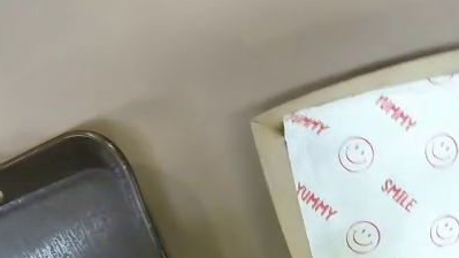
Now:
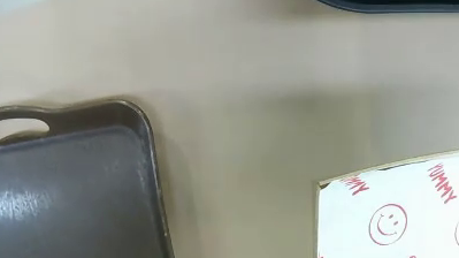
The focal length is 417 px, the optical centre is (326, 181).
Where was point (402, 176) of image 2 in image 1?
moved
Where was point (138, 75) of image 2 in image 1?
[101, 87]
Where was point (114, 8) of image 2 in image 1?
[51, 2]
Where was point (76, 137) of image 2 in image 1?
[39, 196]
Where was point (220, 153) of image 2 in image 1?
[246, 176]
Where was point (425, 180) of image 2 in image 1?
moved
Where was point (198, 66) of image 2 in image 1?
[184, 51]
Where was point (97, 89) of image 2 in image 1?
[50, 121]
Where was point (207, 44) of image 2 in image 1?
[191, 15]
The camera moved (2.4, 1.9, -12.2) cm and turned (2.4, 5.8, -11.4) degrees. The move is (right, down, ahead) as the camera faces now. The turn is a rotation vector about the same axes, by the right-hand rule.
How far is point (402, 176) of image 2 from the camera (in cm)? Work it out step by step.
Same point in image 1: it moved, so can't triangulate
Depth by eye ~ 15.6 cm
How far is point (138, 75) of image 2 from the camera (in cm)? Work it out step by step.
Same point in image 1: (101, 87)
Lens distortion: too large to triangulate
Depth by eye ~ 31.2 cm
